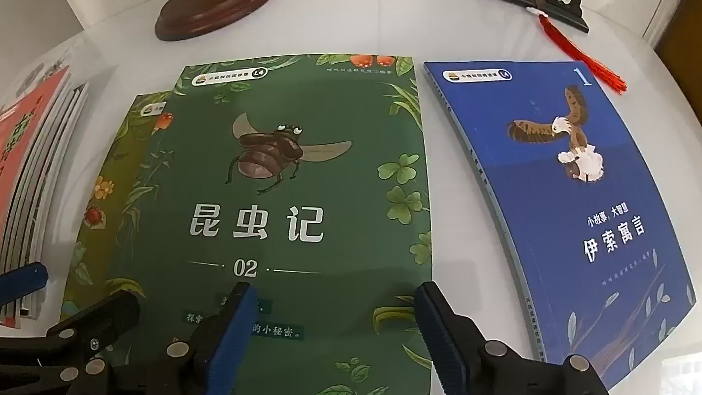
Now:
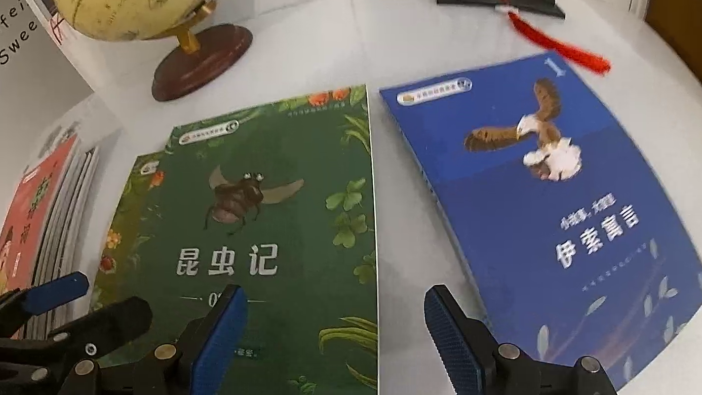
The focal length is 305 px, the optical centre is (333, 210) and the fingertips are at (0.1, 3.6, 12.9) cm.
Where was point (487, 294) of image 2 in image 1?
[532, 278]
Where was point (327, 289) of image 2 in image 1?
[382, 264]
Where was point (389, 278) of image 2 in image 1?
[443, 259]
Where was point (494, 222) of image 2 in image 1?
[536, 211]
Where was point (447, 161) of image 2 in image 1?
[493, 146]
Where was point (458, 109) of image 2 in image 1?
[500, 97]
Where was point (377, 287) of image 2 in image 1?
[433, 267]
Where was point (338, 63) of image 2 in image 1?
[366, 29]
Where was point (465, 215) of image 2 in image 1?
[512, 201]
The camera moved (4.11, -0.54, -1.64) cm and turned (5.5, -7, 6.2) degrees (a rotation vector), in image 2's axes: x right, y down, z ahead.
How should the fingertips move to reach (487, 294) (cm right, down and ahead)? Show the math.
Same point in image 1: (532, 278)
Lens distortion: too large to triangulate
Estimated depth ≈ 12.1 cm
Right of the camera ≈ 7.0 cm
Down from the camera ≈ 3.8 cm
From the fingertips = (right, down, depth) - fingertips = (7.0, 3.8, 12.1) - (0.1, 3.6, 12.9) = (6.9, 0.2, -0.8) cm
Between the fingers? no
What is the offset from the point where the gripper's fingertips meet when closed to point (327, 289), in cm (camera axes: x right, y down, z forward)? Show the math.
Same point in image 1: (382, 264)
Lens distortion: small
Without the rotation = (382, 264) rotated by (-5.5, 7, -6.2) degrees = (430, 289)
Disparity in x = 430 - 327 = 103 px
Pixels from centre = 430 - 333 = 97 px
Depth = (focal length · move right - pixels from centre · move ahead) / disparity = (305 · 4.11 - 97 · (-1.64)) / 103 = (1253.55 - (-159.08)) / 103 = 1412.63 / 103 = 13.7 cm
Right of the camera = (x - centre x) · depth / focal length = (327 - 333) · 13.7 / 305 = -0.3 cm
Down from the camera = (y - centre y) · depth / focal length = (289 - 210) · 13.7 / 305 = 3.5 cm
From the fingertips = (right, down, depth) - fingertips = (-0.3, 3.5, 13.7) - (0.1, 3.6, 12.9) = (-0.4, -0.1, 0.8) cm
Between the fingers? maybe
